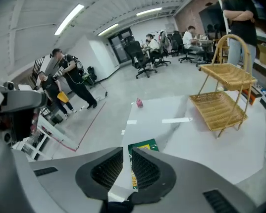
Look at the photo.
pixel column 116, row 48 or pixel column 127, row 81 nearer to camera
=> pixel column 127, row 81
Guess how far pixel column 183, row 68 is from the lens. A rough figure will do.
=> 1.8 meters
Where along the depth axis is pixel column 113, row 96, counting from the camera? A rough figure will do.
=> 1.8 meters
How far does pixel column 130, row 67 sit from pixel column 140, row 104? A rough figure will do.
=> 4.4 meters
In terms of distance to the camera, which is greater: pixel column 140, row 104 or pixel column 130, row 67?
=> pixel column 130, row 67
